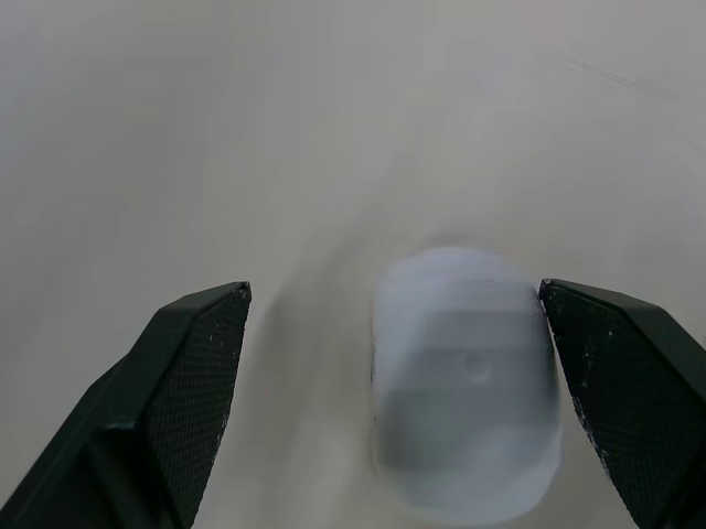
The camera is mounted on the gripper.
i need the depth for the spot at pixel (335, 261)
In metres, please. 0.123 m
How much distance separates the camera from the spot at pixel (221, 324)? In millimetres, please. 81 mm
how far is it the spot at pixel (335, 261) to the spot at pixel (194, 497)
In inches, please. 2.7 in
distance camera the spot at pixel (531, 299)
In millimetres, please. 95 mm
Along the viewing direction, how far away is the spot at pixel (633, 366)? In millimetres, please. 68 mm
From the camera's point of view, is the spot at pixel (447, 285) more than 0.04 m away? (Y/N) Y
